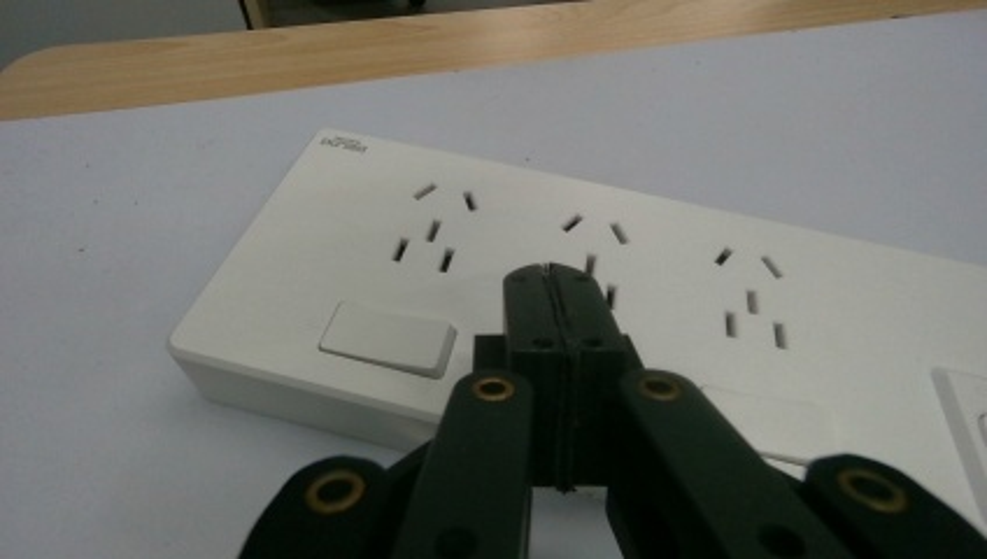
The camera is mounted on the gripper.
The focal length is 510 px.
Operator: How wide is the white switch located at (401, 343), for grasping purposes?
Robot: 12 mm
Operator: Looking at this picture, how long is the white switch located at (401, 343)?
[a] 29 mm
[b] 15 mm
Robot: a
